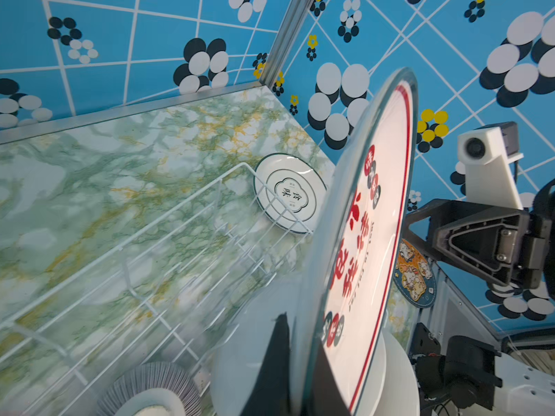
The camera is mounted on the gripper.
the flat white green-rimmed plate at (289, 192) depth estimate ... 54.3 cm
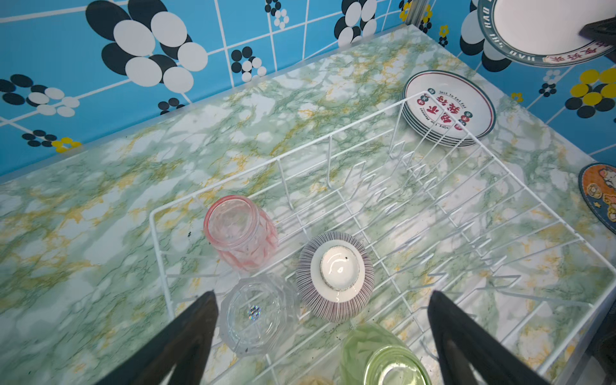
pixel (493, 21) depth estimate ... 34.9 cm
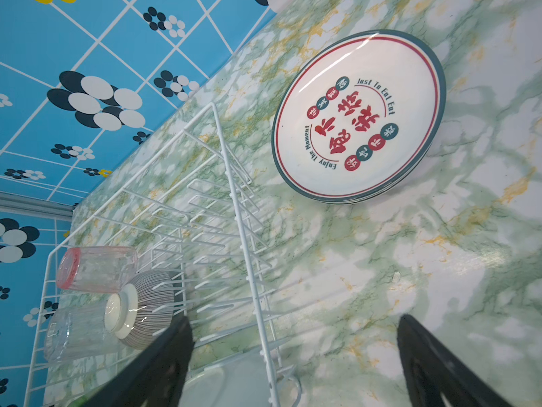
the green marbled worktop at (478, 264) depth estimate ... 18.4 cm
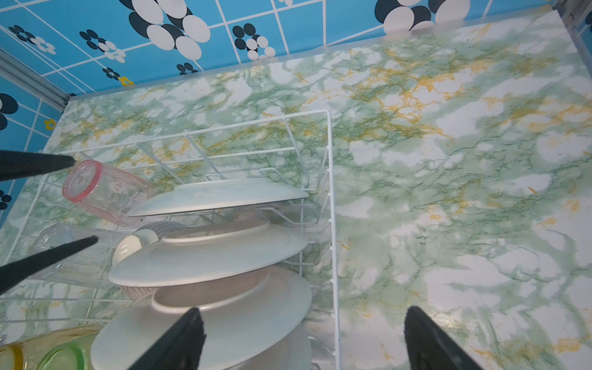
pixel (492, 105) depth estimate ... 34.0 cm
